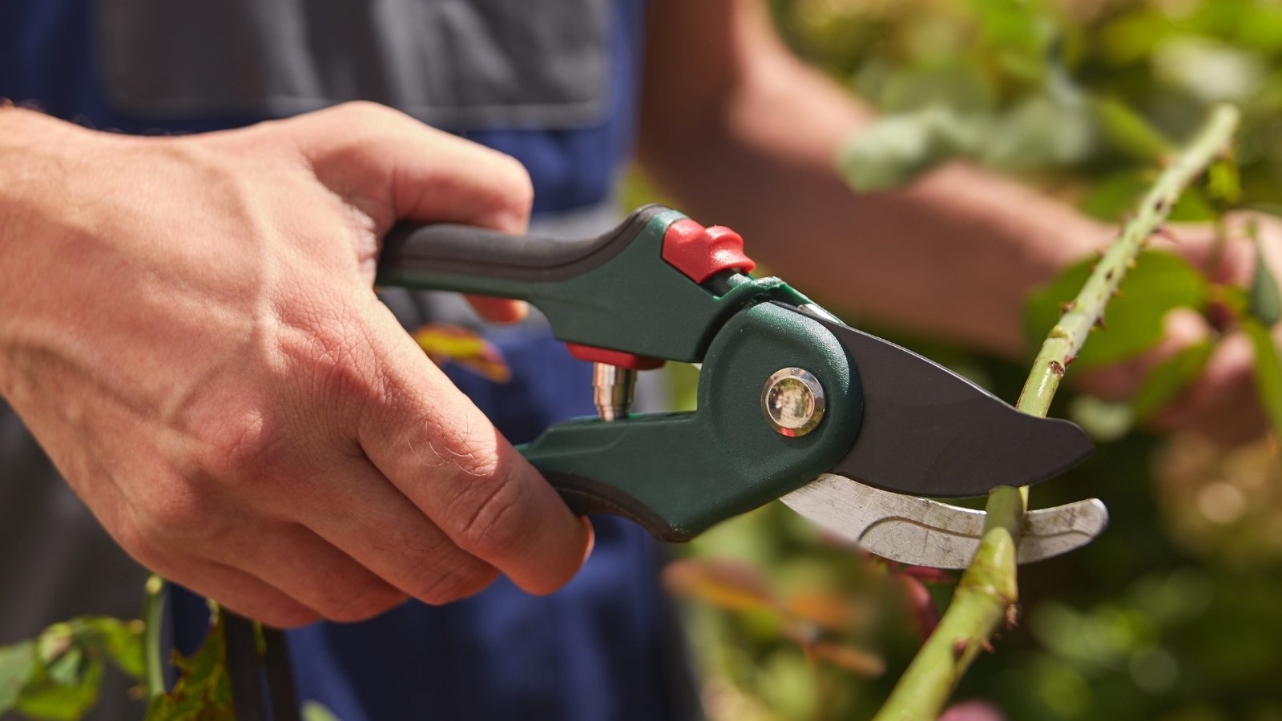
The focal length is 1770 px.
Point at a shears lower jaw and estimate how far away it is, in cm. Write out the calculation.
Pixel: (936, 522)
Edges: (780, 499), (1098, 535)
Apparent size = sqrt((1098 - 780)^2 + (535 - 499)^2) = 320 px
Physical size ≈ 6.9 cm
Depth = focal length * physical size / apparent size = 1770 * 6.9 / 320 = 38.2 cm
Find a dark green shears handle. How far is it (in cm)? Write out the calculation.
Pixel: (654, 324)
Edges: (397, 228), (824, 471)
Apparent size = sqrt((824 - 397)^2 + (471 - 228)^2) = 491 px
Physical size ≈ 11.2 cm
Depth = focal length * physical size / apparent size = 1770 * 11.2 / 491 = 40.4 cm
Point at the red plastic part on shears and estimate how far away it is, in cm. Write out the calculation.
Pixel: (614, 356)
Edges: (566, 347), (662, 366)
Apparent size = sqrt((662 - 566)^2 + (366 - 347)^2) = 98 px
Physical size ≈ 2.3 cm
Depth = focal length * physical size / apparent size = 1770 * 2.3 / 98 = 41.5 cm
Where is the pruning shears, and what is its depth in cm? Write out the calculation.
Pixel: (751, 396)
Edges: (388, 247), (1095, 533)
Apparent size = sqrt((1095 - 388)^2 + (533 - 247)^2) = 763 px
Physical size ≈ 17.0 cm
Depth = focal length * physical size / apparent size = 1770 * 17.0 / 763 = 39.4 cm
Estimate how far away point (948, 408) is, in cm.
36.5
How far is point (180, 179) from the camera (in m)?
0.409
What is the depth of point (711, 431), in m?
0.396
